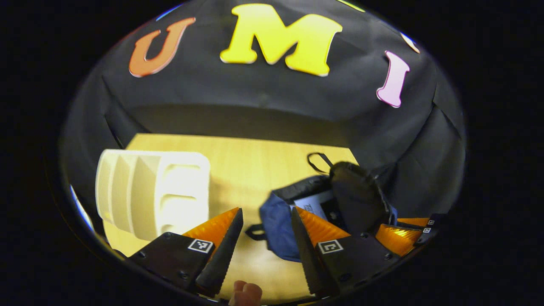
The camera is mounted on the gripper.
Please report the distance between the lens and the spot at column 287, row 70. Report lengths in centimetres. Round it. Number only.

34

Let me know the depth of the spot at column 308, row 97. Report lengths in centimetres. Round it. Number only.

43

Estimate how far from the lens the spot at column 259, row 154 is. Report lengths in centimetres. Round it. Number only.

49

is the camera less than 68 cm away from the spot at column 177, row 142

Yes

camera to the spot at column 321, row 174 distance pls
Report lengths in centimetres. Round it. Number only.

48

